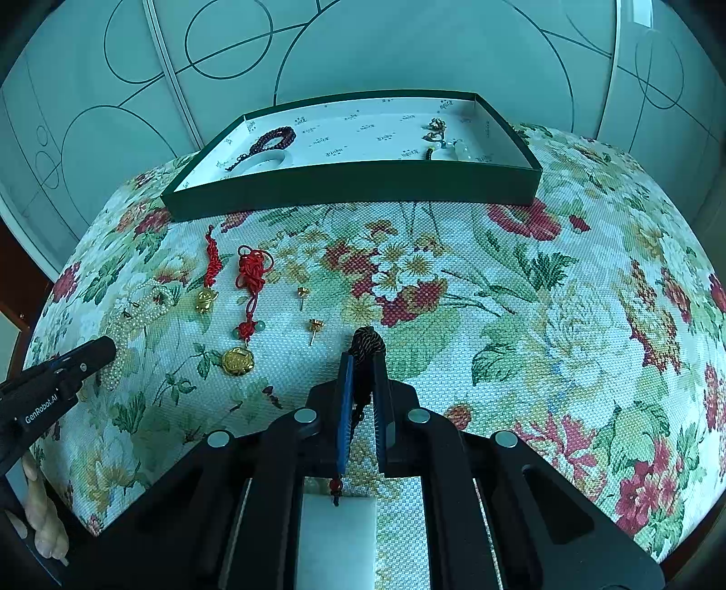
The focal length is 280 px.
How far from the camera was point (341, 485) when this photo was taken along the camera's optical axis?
0.324 feet

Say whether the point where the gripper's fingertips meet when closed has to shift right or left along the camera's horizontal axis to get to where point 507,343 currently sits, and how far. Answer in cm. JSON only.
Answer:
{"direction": "right", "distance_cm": 7.3}

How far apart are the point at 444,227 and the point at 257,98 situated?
1.220ft

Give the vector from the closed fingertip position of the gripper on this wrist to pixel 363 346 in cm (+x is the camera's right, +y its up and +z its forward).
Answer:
(-0.1, 1.2, 0.1)

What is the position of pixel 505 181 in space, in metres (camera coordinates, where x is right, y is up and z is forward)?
(0.103, 0.081, 0.173)

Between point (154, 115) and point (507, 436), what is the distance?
24.35 inches

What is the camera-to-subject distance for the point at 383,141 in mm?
267

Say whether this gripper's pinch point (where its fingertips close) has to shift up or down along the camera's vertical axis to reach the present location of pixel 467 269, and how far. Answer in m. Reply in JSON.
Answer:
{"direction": "up", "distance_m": 0.051}

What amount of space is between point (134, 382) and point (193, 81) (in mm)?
448

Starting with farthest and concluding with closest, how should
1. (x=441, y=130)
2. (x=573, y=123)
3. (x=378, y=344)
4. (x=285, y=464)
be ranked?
1. (x=573, y=123)
2. (x=441, y=130)
3. (x=378, y=344)
4. (x=285, y=464)

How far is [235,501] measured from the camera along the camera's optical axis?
0.176 feet

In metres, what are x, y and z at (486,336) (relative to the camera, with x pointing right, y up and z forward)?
(0.063, -0.023, 0.133)

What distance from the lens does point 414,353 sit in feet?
0.437

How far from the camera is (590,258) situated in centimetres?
15.3

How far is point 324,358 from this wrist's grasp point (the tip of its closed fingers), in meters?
0.022

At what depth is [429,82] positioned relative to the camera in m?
0.309

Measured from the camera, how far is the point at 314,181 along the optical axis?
192mm

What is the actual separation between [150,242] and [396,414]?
0.285 m

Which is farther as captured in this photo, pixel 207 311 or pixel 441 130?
pixel 441 130

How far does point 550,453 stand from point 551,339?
0.200 ft

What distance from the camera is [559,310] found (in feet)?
0.443

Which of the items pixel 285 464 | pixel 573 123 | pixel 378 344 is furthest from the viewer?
pixel 573 123

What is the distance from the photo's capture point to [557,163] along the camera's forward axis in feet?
0.750

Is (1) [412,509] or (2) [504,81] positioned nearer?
(1) [412,509]

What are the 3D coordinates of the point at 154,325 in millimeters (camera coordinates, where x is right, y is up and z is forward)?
(-153, -23, 162)

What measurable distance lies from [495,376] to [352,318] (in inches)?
3.13
